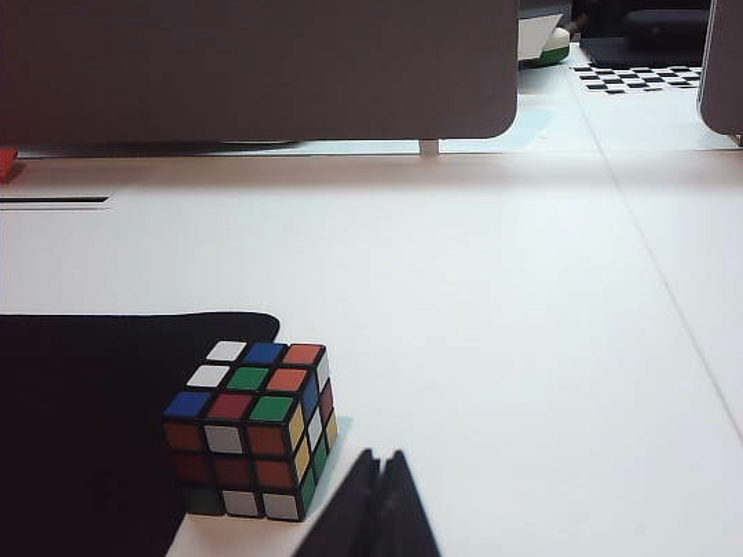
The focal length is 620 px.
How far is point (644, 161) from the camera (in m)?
0.696
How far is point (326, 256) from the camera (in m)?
0.519
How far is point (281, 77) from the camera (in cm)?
69.3
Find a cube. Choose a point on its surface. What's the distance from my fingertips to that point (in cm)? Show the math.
Where the fingertips would meet: pixel (385, 478), depth ≈ 9.6 cm
Cube: pixel (251, 425), depth ≈ 26.5 cm
Ahead = object depth − fingertip depth = 26.5 − 9.6 = 16.9 cm
Right of the fingertips ≈ -7.2 cm
Down from the fingertips ≈ 4.3 cm
Total distance = √(ahead² + right² + down²) = √(16.9² + (-7.2)² + 4.3²) = 18.9 cm
